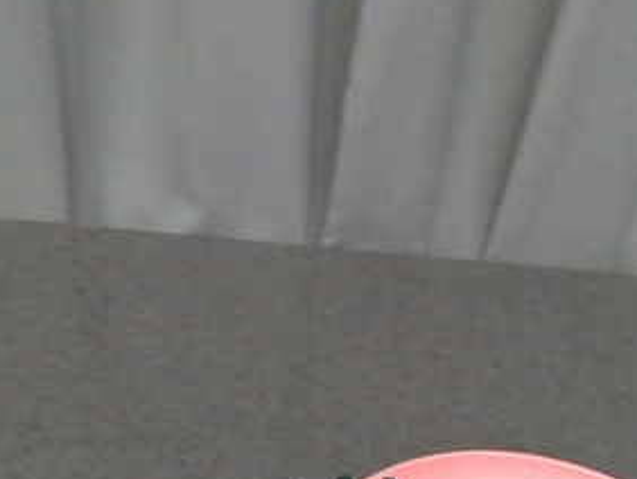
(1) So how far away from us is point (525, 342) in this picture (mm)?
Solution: 621 mm
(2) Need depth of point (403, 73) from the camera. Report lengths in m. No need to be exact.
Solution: 0.64 m
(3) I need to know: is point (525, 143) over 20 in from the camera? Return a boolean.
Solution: True
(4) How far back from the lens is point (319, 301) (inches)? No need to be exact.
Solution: 25 in
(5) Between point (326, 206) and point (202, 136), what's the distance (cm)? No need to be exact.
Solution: 11 cm
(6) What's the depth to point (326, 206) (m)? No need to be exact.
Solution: 0.71 m
